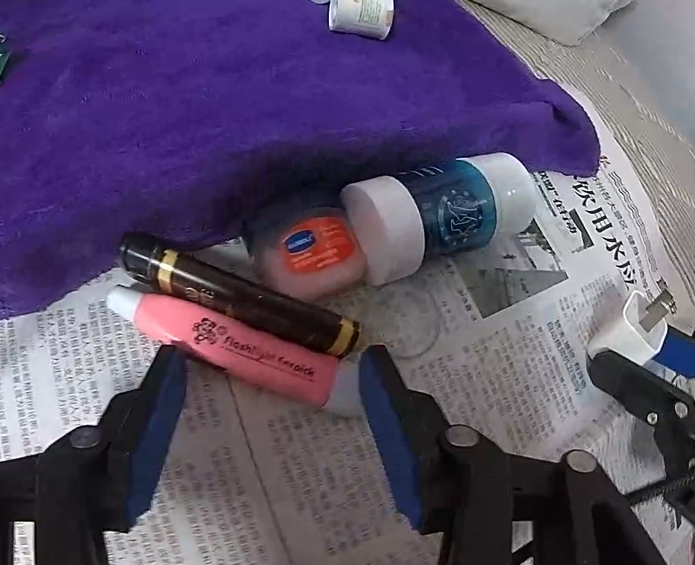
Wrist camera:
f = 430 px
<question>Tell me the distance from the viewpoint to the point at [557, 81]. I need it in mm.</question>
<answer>Maybe 267 millimeters.</answer>
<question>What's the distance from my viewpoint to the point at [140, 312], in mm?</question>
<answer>Depth: 117 millimeters.</answer>
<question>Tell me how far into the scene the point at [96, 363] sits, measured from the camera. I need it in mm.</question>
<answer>That's 116 millimeters.</answer>
